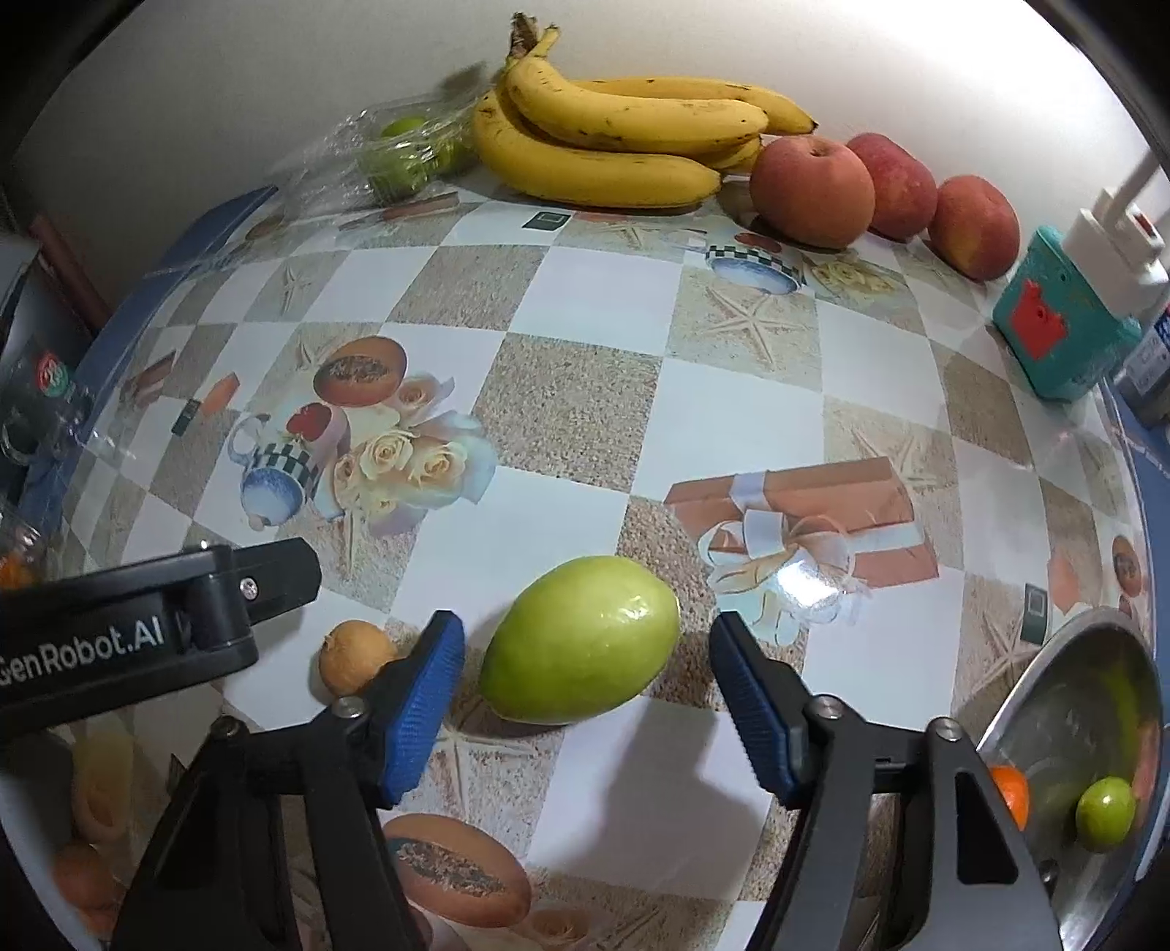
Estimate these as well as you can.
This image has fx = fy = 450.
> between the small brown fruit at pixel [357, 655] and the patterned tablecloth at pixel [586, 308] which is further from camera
the patterned tablecloth
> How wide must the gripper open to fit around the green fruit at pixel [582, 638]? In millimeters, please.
approximately 37 millimeters
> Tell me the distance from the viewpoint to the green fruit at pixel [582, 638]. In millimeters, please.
approximately 96 millimeters
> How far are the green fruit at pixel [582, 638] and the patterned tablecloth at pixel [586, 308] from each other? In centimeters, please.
approximately 14.5 centimeters
